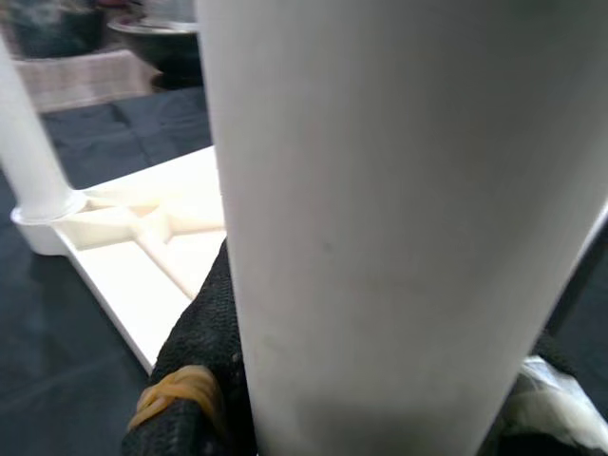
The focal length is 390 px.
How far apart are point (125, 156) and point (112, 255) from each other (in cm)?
19.9

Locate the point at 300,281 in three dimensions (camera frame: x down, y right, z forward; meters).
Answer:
(0.009, -0.001, 0.061)

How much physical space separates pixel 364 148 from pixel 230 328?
3.7cm

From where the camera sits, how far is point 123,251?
0.277m

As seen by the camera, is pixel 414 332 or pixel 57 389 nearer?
pixel 414 332

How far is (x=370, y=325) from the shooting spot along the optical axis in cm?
6.1

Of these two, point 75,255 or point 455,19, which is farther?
point 75,255

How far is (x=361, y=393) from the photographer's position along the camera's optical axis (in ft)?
0.211

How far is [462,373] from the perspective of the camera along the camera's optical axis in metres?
0.062

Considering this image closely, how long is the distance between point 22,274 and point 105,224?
68 millimetres

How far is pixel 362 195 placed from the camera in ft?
0.184

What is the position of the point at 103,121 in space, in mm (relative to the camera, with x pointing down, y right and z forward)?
(-141, -277, 527)

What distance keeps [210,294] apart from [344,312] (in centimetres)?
2.7

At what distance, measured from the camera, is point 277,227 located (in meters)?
0.060

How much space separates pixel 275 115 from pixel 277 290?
2.8cm

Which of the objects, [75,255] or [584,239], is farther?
[75,255]

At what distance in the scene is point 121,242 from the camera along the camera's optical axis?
0.935 feet

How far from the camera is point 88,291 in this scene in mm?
264

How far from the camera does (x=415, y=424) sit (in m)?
0.065

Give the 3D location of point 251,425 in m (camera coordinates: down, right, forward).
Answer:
(0.035, -0.009, 0.066)

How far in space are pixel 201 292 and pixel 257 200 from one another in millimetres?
26
